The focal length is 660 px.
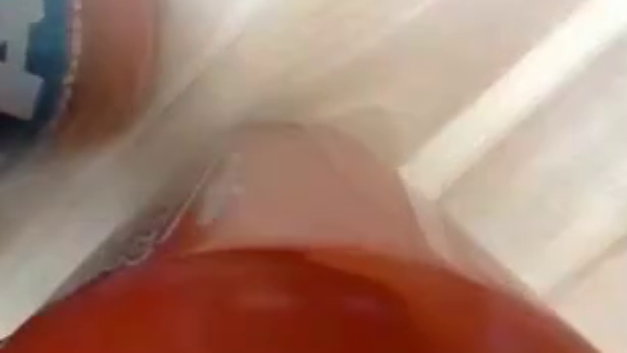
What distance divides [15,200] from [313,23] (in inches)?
3.27

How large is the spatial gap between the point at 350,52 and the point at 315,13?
1.1cm

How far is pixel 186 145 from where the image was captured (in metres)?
0.15

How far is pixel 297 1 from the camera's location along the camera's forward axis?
0.494 feet

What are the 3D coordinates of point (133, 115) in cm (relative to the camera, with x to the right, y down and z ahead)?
(-4.2, -1.4, 15.1)

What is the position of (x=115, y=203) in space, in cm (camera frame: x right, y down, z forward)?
(-4.8, 0.6, 15.6)

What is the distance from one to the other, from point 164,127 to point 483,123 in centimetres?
7.1

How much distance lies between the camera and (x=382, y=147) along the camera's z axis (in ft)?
0.51

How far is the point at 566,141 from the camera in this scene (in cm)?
15.7

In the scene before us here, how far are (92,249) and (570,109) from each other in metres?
0.11

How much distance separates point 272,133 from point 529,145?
0.06 meters

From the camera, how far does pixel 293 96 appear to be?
0.504 ft

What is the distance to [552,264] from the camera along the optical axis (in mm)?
160

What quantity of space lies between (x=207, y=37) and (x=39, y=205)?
58 millimetres

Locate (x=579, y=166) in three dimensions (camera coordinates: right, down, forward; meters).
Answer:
(0.056, -0.002, 0.157)

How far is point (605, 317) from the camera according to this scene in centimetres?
16.2

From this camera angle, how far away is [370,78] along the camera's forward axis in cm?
15.4

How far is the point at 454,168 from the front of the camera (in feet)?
0.51
